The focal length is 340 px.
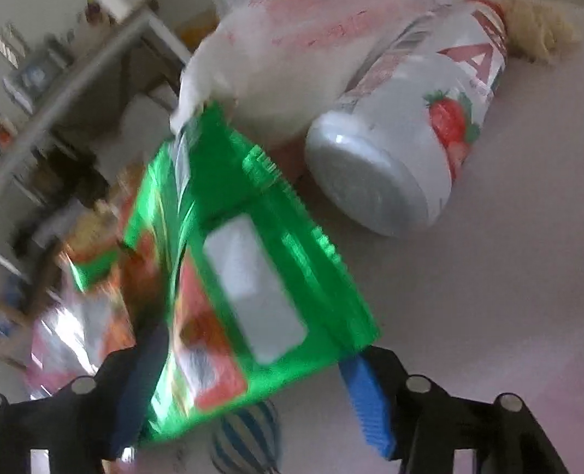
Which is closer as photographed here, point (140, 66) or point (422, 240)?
point (422, 240)

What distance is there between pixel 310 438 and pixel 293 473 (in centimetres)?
1.9

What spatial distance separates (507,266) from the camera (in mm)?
142

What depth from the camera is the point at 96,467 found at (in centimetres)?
4.7

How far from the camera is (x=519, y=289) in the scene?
132 millimetres

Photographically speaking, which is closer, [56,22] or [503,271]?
[503,271]

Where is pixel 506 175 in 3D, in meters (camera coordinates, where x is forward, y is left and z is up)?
(0.168, -0.128, 0.036)

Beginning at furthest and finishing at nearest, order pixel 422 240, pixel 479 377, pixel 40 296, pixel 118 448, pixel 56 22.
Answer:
pixel 56 22 > pixel 40 296 > pixel 422 240 > pixel 479 377 > pixel 118 448

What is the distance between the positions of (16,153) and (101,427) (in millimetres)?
1229

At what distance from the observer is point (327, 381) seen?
15.4 cm

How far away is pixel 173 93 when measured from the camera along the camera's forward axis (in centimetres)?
137.8

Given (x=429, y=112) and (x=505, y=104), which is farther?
(x=505, y=104)

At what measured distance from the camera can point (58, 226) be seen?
1.15 metres

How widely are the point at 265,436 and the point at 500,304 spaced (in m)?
0.13

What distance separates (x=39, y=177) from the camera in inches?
56.83

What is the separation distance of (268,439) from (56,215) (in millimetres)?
1380

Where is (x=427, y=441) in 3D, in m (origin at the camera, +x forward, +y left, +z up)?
(0.057, -0.030, -0.042)

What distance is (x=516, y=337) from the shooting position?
121mm

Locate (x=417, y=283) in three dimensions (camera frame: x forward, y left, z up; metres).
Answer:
(0.166, -0.066, -0.024)

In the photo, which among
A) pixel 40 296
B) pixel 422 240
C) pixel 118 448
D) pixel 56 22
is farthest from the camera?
pixel 56 22

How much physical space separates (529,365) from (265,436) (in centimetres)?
12.6

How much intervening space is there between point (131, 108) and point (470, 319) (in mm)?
1601

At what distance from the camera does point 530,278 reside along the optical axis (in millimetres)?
132
